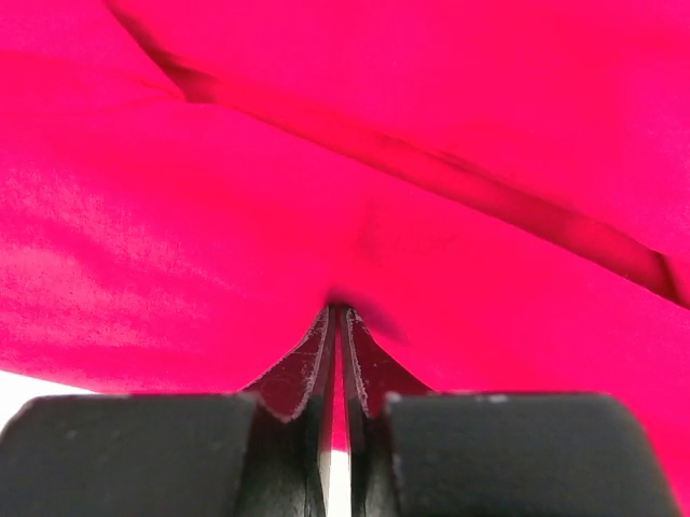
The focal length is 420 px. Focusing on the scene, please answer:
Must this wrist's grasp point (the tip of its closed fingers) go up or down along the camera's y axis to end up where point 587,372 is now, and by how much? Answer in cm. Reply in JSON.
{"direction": "down", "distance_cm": 2.1}

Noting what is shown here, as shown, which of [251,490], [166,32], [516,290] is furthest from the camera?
[516,290]

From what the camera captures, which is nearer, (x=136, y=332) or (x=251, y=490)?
(x=251, y=490)

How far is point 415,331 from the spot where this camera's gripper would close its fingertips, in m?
0.028

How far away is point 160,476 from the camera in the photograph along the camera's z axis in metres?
0.030

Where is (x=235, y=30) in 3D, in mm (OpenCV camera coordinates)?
(-31, -67, 122)

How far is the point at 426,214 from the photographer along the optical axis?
0.450 ft

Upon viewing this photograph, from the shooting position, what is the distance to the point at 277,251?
0.139m

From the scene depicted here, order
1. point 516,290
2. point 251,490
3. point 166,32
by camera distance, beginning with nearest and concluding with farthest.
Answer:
point 251,490 → point 166,32 → point 516,290

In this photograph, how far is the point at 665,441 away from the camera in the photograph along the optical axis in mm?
163

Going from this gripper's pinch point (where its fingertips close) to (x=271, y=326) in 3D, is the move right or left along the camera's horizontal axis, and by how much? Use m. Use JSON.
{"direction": "left", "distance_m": 0.023}

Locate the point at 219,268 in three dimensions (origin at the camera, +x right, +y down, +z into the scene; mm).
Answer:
(-41, 3, 139)

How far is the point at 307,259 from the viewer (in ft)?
0.463

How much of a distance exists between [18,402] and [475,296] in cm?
17.1

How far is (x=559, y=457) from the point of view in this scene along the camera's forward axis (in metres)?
0.031

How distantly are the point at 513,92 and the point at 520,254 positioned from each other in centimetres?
5.2

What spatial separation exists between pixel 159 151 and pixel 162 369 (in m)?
0.078

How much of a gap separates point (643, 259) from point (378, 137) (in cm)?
10.1

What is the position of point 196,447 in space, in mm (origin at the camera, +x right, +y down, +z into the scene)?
(-11, 14, 32)

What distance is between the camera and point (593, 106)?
13.1 centimetres

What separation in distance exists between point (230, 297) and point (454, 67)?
10.4 cm

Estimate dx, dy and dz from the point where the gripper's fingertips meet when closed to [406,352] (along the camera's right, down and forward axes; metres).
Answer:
(0.025, 0.013, 0.002)

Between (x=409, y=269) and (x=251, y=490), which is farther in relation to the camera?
(x=409, y=269)

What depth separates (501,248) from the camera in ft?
0.460

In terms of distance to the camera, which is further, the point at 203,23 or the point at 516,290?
the point at 516,290

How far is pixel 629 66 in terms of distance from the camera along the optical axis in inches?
5.07

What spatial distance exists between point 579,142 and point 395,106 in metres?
0.060
